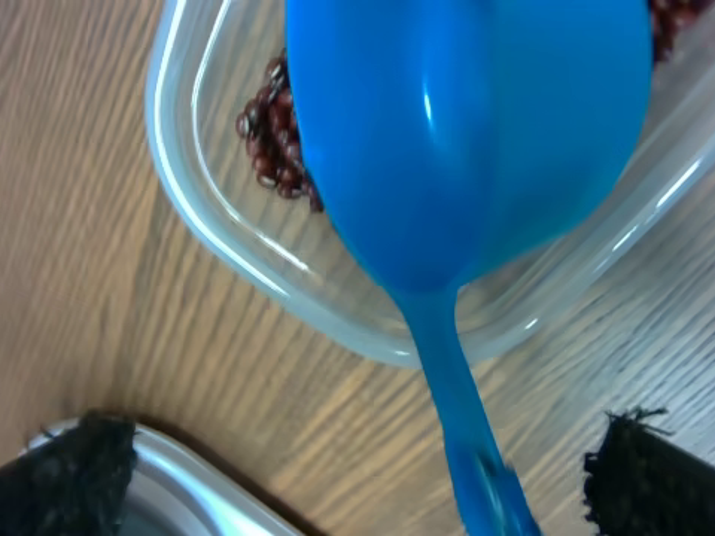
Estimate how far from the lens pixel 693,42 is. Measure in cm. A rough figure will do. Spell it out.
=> fifteen centimetres
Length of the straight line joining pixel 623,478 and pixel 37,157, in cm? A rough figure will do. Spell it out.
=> twenty-six centimetres
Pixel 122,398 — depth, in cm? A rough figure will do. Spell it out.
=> twenty-six centimetres
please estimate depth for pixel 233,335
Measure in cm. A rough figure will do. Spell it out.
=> twenty-three centimetres
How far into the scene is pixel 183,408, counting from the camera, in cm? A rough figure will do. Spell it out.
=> twenty-five centimetres
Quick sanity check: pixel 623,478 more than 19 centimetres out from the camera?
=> no
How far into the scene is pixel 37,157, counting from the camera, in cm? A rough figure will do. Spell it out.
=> twenty-three centimetres
